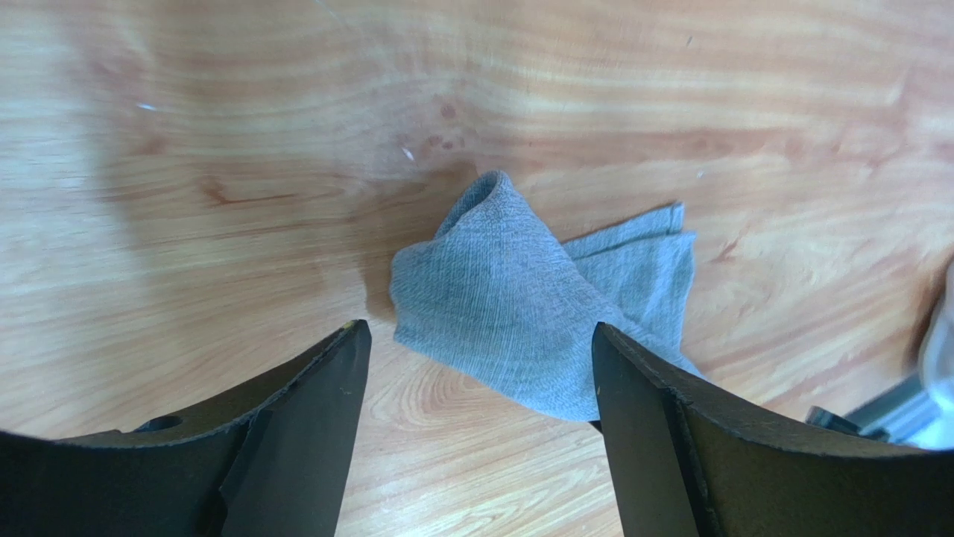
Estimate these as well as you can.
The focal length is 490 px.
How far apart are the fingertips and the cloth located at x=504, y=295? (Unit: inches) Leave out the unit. 0.9
